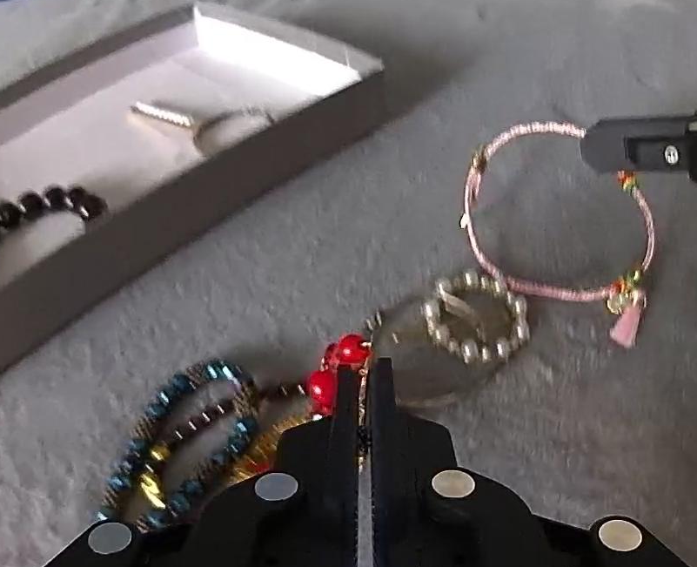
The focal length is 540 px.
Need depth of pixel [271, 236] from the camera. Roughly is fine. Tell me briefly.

The estimated depth of pixel [271, 236] from the camera is 23 cm.

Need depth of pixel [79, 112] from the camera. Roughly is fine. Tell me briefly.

The estimated depth of pixel [79, 112] from the camera is 31 cm.

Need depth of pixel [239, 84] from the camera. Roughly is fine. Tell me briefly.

The estimated depth of pixel [239, 84] from the camera is 32 cm.

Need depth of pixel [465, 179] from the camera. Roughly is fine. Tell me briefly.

The estimated depth of pixel [465, 179] from the camera is 25 cm.

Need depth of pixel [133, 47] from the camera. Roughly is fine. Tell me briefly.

The estimated depth of pixel [133, 47] from the camera is 33 cm.

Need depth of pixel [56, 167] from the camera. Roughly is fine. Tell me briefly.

The estimated depth of pixel [56, 167] from the camera is 27 cm.

